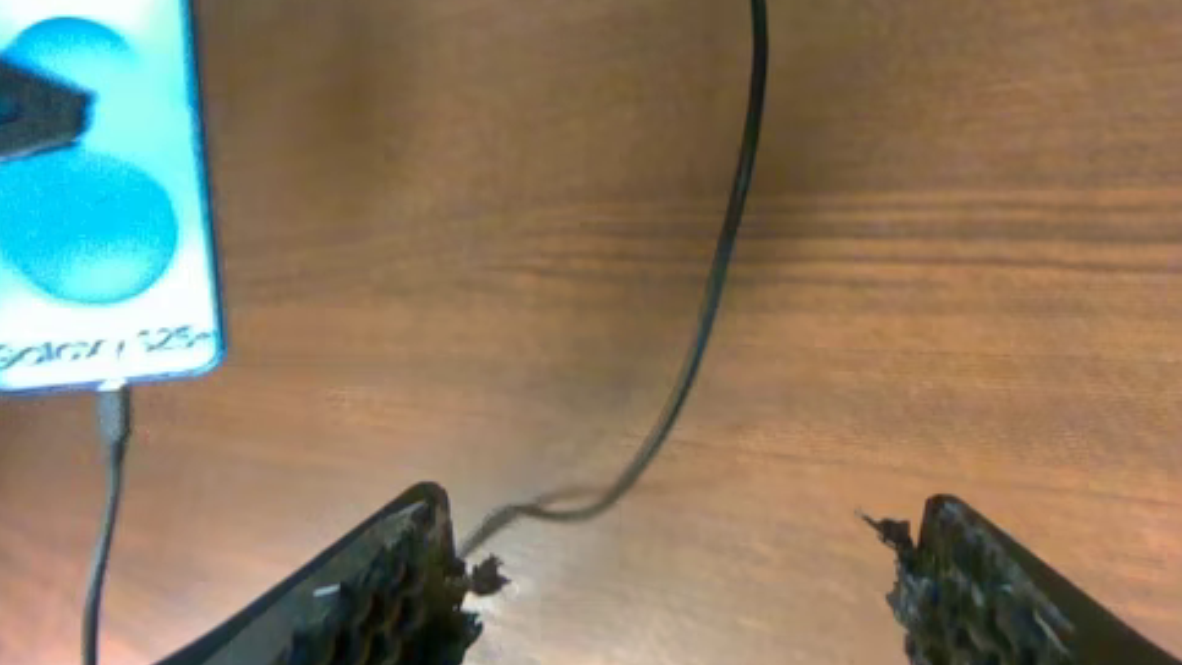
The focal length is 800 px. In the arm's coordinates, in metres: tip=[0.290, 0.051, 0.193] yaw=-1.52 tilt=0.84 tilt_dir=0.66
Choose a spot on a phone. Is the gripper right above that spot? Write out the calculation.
Phone: at (96, 311)
Where the gripper would land: (1023, 465)
Gap right in the picture ~ -0.274 m
Gap up in the picture ~ 0.049 m
Picture right, in the arm's axes = (cos(yaw), sin(yaw)) = (cos(-1.52), sin(-1.52)) = (0.051, -0.999)
Picture up, in the arm's axes = (-sin(yaw), cos(yaw)) = (0.999, 0.051)
Move = gap right * picture right + gap up * picture up = -0.274 * (0.051, -0.999) + 0.049 * (0.999, 0.051) = (0.035, 0.276) m
Goal = tip + move = (0.290, 0.051) + (0.035, 0.276) = (0.325, 0.327) m
Length of the move = sqrt(0.035**2 + 0.276**2) = 0.278 m
Lined up (within 0.02 m)? 0.278 >= 0.02, so no
